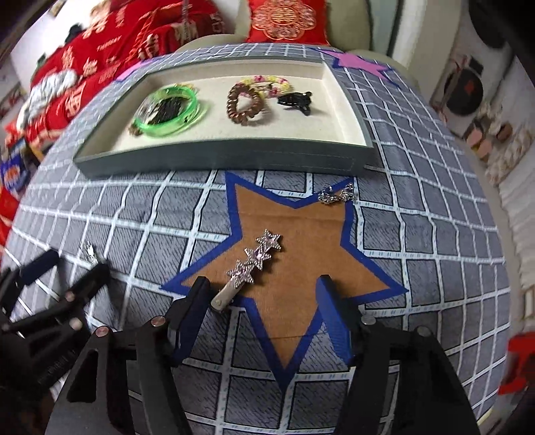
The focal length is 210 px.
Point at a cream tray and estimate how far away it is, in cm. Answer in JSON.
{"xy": [277, 145], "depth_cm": 13.6}
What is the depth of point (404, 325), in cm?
10.6
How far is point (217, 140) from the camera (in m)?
0.133
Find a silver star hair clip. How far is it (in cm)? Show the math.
Pixel: (240, 275)
Edges: (214, 309), (274, 234)
Size in the image = √((274 - 214)² + (309 - 234)²) = 96 px
Physical size ≈ 6.1 cm
Distance = focal length · physical size / size in the image = 210 · 6.1 / 96 = 13.3 cm
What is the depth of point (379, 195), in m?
0.152
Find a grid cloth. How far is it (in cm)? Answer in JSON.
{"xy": [435, 239], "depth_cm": 13.3}
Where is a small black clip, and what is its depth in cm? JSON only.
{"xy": [298, 100], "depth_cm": 18.7}
